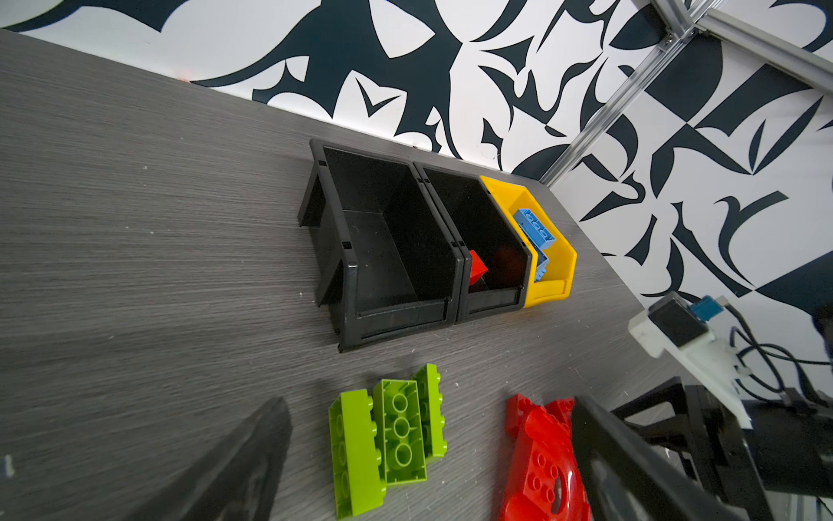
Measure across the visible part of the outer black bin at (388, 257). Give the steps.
Actual size ≈ 18.2 cm
Opposite edges: (358, 151), (403, 335)
Size in the image = √((403 - 358)² + (335 - 151)²) = 189 px
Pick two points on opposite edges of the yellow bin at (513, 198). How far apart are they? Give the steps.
Actual size ≈ 18.8 cm
Opposite edges: (517, 184), (557, 300)
Size in the image = √((557 - 517)² + (300 - 184)²) = 123 px
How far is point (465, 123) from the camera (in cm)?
66.3
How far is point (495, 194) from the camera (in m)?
0.472
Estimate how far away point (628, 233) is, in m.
0.786
